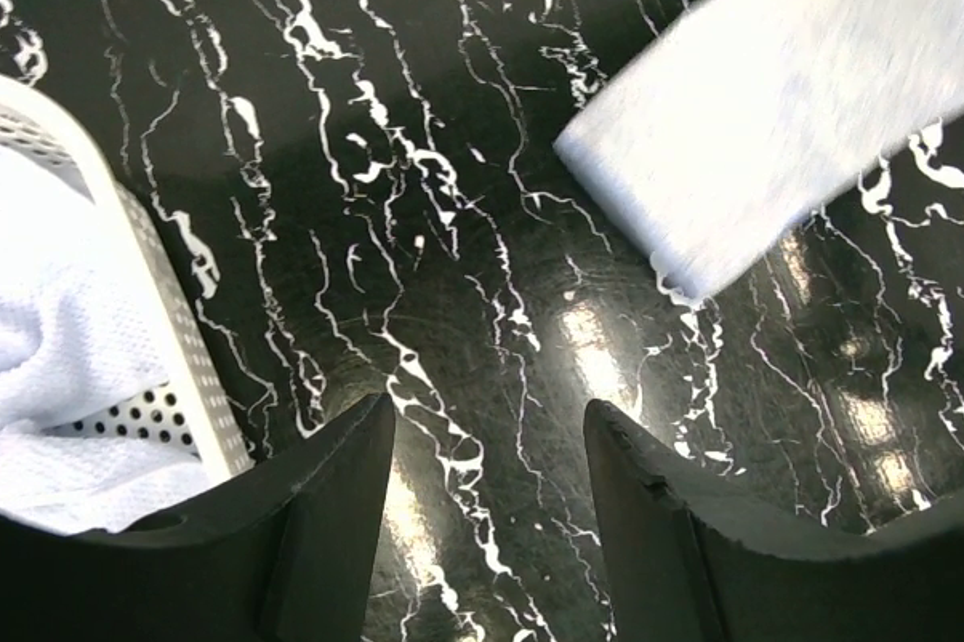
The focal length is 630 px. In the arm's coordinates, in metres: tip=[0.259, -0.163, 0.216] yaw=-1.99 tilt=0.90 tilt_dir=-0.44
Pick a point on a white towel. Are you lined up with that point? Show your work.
White towel: pixel (69, 351)
Going straight down, the gripper lands at: (481, 379)
Offset right in the image ≈ -0.226 m
Offset up in the image ≈ 0.012 m
Image right, in the arm's axes = (cos(yaw), sin(yaw)) = (cos(-1.99), sin(-1.99)) = (-0.407, -0.913)
Image up, in the arm's axes = (-sin(yaw), cos(yaw)) = (0.913, -0.407)
Move = offset right · image right + offset up · image up = -0.226 · (-0.407, -0.913) + 0.012 · (0.913, -0.407) = (0.103, 0.201) m
Goal = tip + move = (0.259, -0.163) + (0.103, 0.201) = (0.362, 0.038) m
Length of the move = √(0.103² + 0.201²) = 0.226 m
Lined up (within 0.02 m)? 0.226 ≥ 0.02, so no
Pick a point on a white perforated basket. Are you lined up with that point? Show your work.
White perforated basket: pixel (172, 423)
Going straight down, the gripper lands at: (481, 379)
Offset right in the image ≈ -0.172 m
Offset up in the image ≈ -0.027 m
Image right, in the arm's axes = (cos(yaw), sin(yaw)) = (cos(-1.99), sin(-1.99)) = (-0.407, -0.913)
Image up, in the arm's axes = (-sin(yaw), cos(yaw)) = (0.913, -0.407)
Move = offset right · image right + offset up · image up = -0.172 · (-0.407, -0.913) + (-0.027) · (0.913, -0.407) = (0.045, 0.168) m
Goal = tip + move = (0.259, -0.163) + (0.045, 0.168) = (0.304, 0.005) m
Length of the move = √(0.045² + 0.168²) = 0.174 m
Lined up (within 0.02 m)? 0.174 ≥ 0.02, so no
